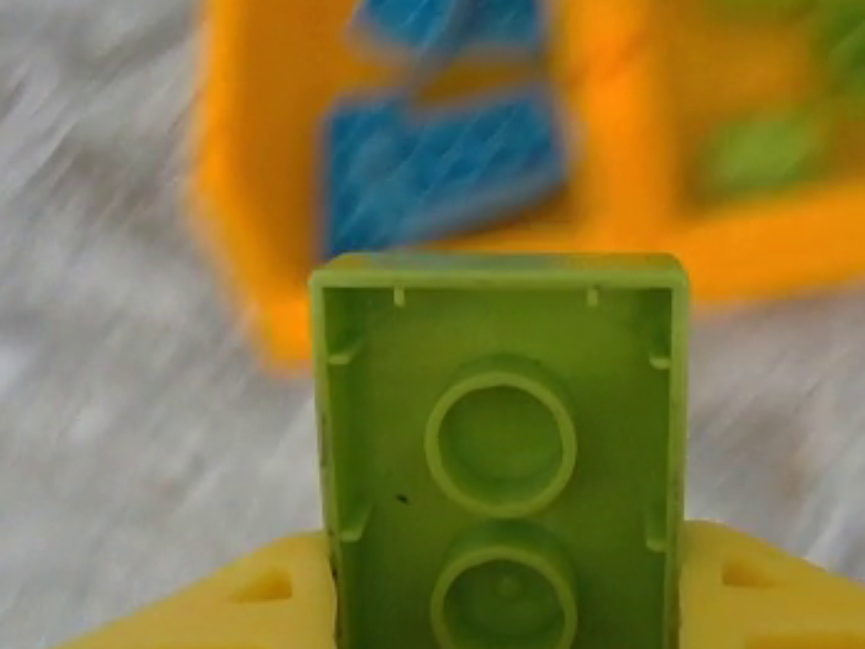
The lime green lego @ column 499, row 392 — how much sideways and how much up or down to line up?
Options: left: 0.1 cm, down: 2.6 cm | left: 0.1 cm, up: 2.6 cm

left: 0.1 cm, up: 2.6 cm

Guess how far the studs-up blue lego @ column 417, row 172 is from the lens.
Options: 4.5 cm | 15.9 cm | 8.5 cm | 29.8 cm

29.8 cm

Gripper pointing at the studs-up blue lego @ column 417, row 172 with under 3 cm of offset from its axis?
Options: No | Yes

No

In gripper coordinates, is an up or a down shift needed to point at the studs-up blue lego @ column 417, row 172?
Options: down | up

down

